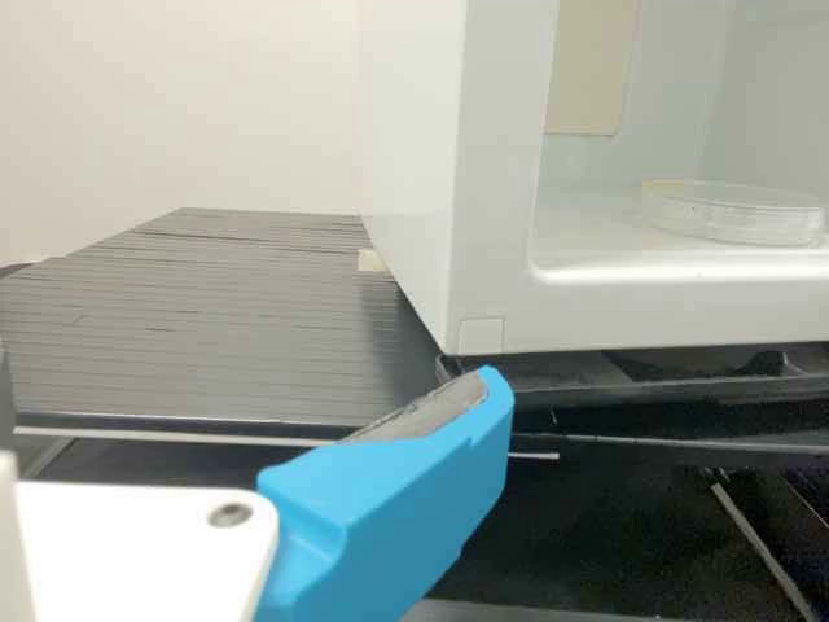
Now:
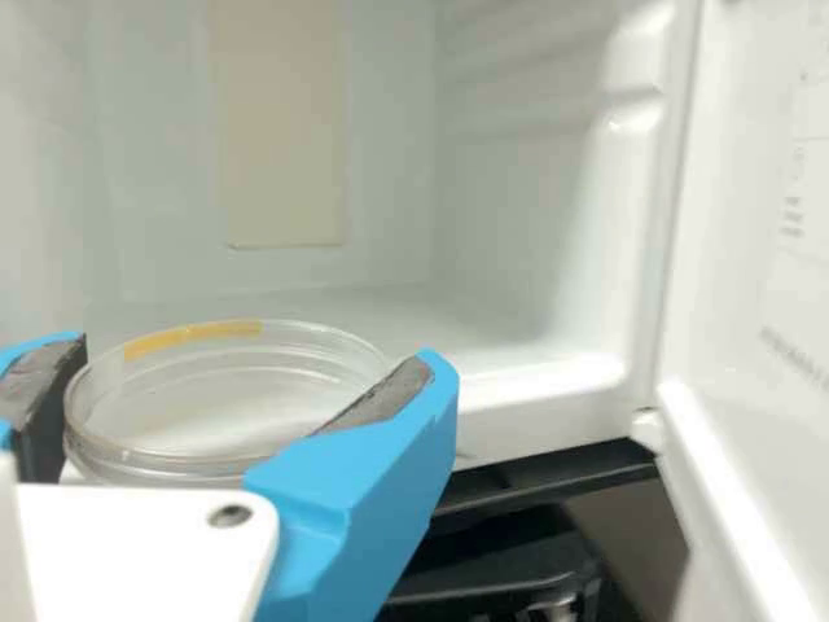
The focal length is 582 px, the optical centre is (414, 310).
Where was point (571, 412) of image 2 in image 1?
out of view
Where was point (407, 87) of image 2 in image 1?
out of view
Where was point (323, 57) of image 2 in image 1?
out of view
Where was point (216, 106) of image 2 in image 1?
out of view
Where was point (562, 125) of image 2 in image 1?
out of view
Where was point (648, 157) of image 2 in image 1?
out of view
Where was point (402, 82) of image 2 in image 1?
out of view
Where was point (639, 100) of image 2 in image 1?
out of view
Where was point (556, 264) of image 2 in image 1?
out of view
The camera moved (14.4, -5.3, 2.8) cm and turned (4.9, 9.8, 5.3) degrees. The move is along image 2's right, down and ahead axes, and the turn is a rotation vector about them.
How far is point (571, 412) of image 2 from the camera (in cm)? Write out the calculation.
Same point in image 1: out of view, so can't triangulate
Depth by eye ~ 29.4 cm
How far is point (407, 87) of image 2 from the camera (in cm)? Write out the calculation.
Same point in image 1: out of view, so can't triangulate
Depth by eye ~ 47.2 cm
